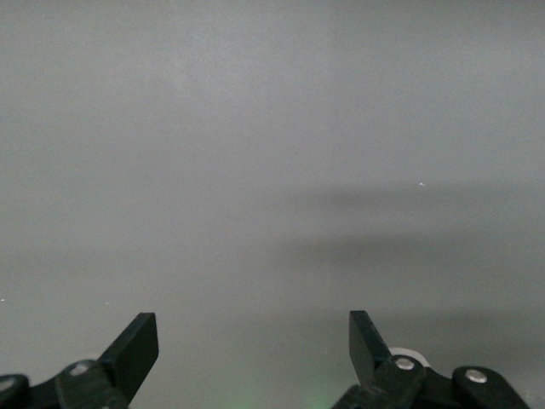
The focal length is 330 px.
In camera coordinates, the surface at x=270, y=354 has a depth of 583mm.
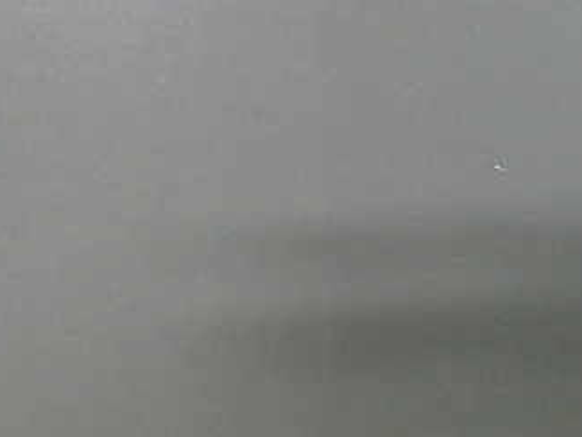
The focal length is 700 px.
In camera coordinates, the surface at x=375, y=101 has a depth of 545mm.
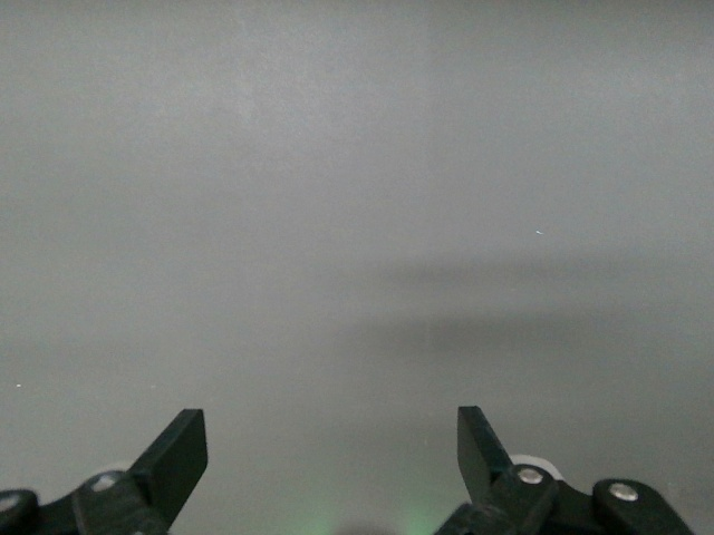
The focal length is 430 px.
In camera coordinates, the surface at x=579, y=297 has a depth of 558mm.
